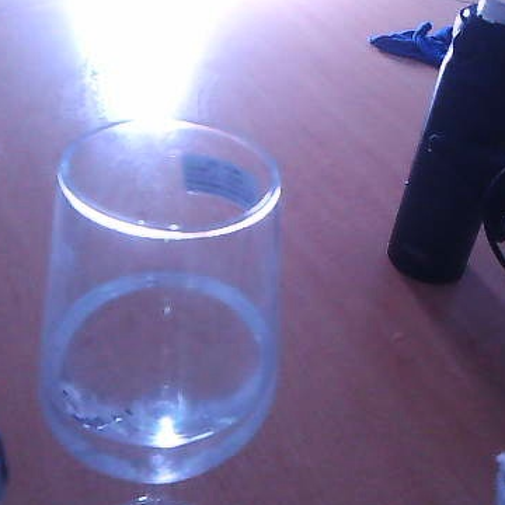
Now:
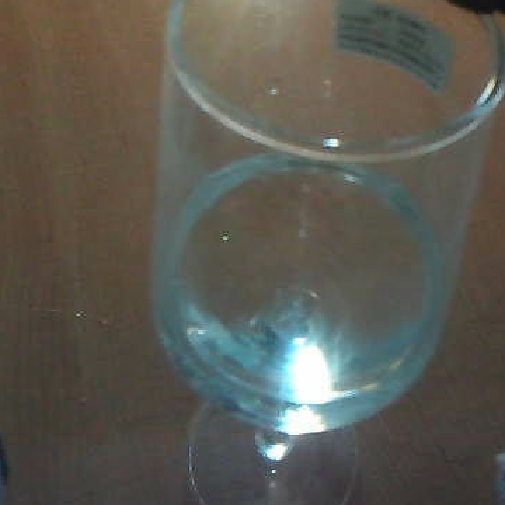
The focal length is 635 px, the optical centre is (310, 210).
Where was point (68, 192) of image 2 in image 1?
out of view
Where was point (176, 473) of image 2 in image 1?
out of view
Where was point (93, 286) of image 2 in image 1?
out of view
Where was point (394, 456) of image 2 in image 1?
out of view
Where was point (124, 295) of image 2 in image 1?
[8, 437]
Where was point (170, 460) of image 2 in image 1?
out of view
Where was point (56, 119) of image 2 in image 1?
out of view
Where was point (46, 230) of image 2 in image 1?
out of view
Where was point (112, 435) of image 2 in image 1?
out of view
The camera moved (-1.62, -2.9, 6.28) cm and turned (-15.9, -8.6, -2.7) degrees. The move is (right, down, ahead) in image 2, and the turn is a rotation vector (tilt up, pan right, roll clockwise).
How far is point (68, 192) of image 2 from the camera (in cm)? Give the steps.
In image 1: out of view, so can't triangulate
Depth by eye ≈ 35.8 cm
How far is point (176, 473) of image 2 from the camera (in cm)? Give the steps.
In image 1: out of view, so can't triangulate
Depth by eye ≈ 27.3 cm
